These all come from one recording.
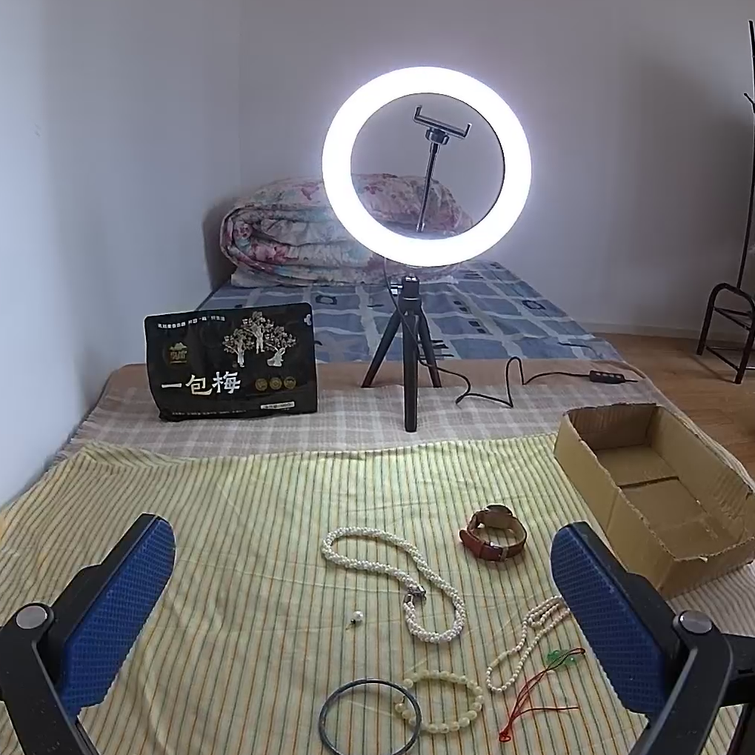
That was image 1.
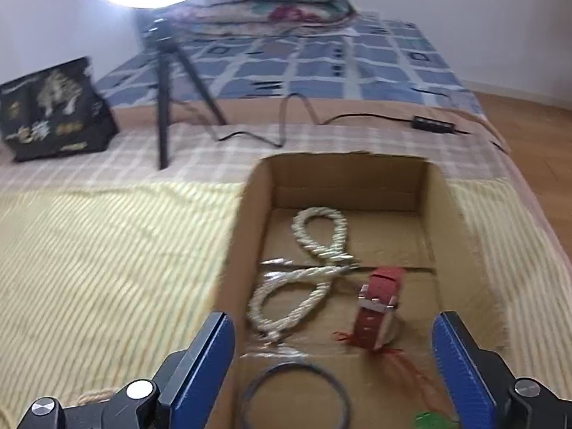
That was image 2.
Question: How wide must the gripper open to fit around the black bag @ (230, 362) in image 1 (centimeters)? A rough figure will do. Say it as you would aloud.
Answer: Fifteen centimetres

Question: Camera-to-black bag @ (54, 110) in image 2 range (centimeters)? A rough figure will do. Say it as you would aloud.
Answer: Forty-two centimetres

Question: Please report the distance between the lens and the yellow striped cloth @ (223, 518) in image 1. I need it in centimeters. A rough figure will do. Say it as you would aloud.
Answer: Forty-four centimetres

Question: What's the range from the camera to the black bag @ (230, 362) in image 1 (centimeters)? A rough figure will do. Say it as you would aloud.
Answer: Sixty centimetres

